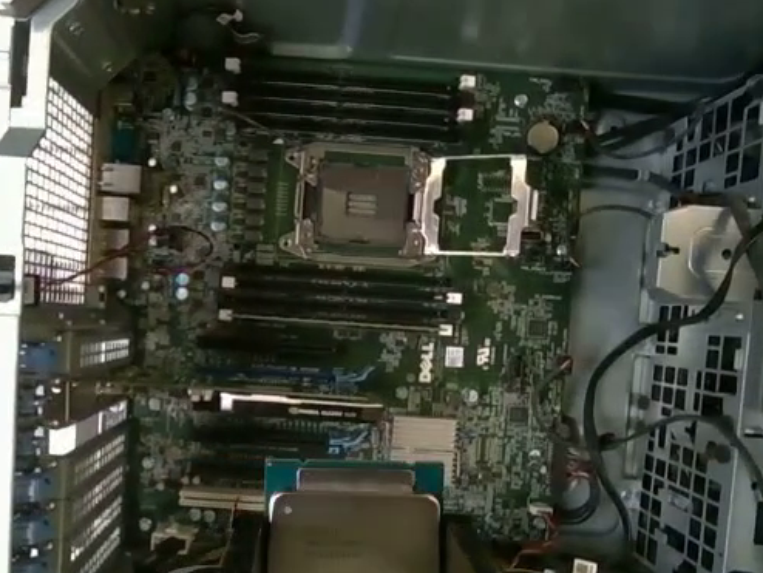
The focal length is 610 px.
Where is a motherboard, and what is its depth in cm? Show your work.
Position in the image: (346, 288)
Edge pixels: (122, 301), (569, 309)
Apparent span = √((569 − 122)² + (309 − 301)²) = 447 px
Physical span ≈ 29.3 cm
Distance from the camera = focal length × physical span ÷ apparent span = 610 × 29.3 ÷ 447 = 40.0 cm
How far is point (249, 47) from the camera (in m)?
0.381
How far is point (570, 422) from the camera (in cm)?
41.3
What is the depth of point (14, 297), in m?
0.251
